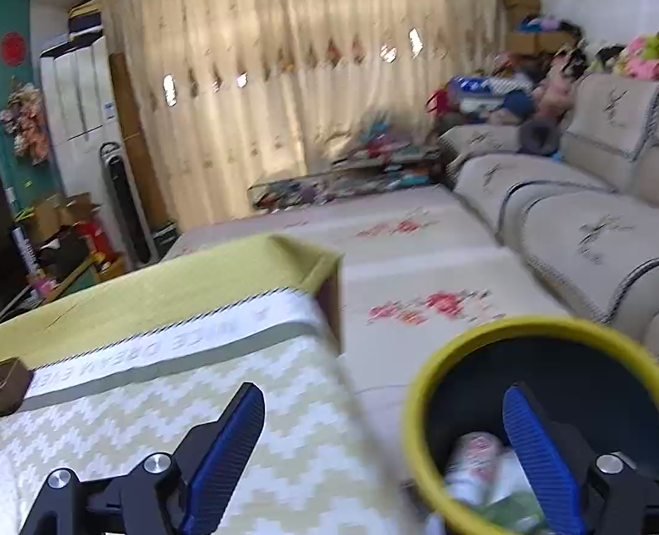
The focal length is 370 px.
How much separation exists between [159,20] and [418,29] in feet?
6.330

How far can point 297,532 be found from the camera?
0.482 feet

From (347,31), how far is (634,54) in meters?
1.874

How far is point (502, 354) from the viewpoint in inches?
12.39

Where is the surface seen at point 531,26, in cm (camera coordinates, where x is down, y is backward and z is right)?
(-158.5, -174.9, 120.4)

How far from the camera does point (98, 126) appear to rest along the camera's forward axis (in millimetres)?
2078

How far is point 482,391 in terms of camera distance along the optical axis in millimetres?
320

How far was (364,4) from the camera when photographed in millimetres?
2176

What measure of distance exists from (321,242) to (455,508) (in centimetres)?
168.1

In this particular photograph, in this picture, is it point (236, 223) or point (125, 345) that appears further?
point (236, 223)

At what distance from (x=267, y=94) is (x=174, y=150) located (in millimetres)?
813

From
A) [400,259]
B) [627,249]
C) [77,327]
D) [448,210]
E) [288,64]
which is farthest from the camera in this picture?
[288,64]

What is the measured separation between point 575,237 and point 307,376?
0.993 metres

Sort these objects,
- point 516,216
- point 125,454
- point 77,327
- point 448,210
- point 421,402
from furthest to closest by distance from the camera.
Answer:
point 448,210, point 516,216, point 77,327, point 421,402, point 125,454

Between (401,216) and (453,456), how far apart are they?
5.670ft

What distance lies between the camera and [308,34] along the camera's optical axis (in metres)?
2.311

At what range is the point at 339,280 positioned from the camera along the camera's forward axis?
563mm

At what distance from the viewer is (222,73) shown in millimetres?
2410

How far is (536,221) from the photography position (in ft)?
3.637

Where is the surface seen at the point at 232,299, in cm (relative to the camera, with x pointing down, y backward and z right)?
(2.9, -35.3, -9.5)

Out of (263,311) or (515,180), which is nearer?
(263,311)

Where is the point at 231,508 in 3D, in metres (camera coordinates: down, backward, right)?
(0.126, -0.164, -0.057)

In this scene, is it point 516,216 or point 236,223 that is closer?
point 516,216
